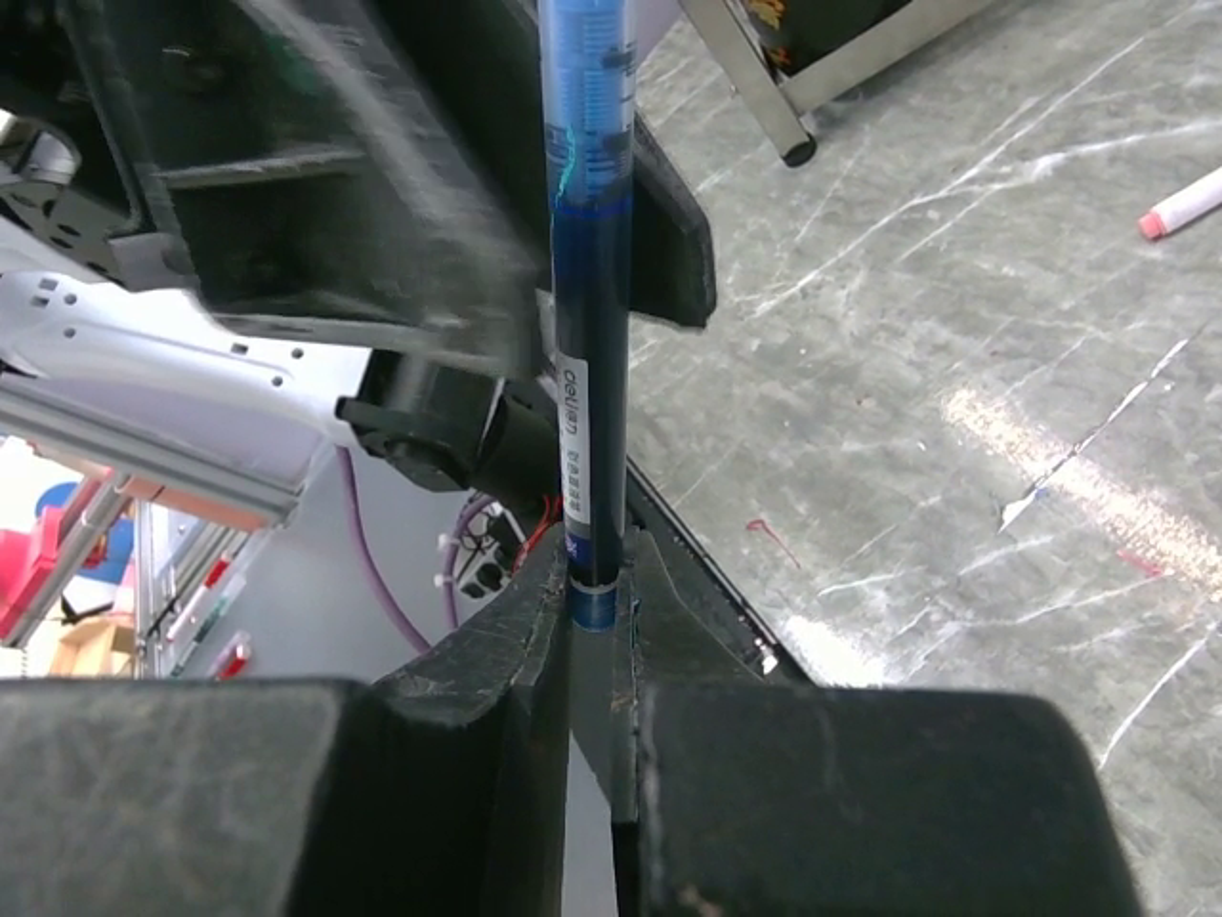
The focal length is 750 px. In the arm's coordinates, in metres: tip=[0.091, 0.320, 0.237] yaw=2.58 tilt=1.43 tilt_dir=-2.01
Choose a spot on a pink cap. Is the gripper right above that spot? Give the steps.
Pink cap: at (1152, 224)
Going straight down, the gripper lands at: (973, 715)
Error right in the picture ≈ 0.119 m
Error up in the picture ≈ 0.190 m
Picture right, in the arm's axes = (cos(yaw), sin(yaw)) = (cos(2.58), sin(2.58)) = (-0.846, 0.533)
Picture up, in the arm's axes = (-sin(yaw), cos(yaw)) = (-0.533, -0.846)
Move = error right × picture right + error up × picture up = 0.119 × (-0.846, 0.533) + 0.190 × (-0.533, -0.846) = (-0.202, -0.097) m
New position = tip + move = (0.091, 0.320) + (-0.202, -0.097) = (-0.111, 0.223) m
Length of the move = √((-0.202)² + (-0.097)²) = 0.224 m
Lined up (within 0.02 m)? 0.224 ≥ 0.02, so no
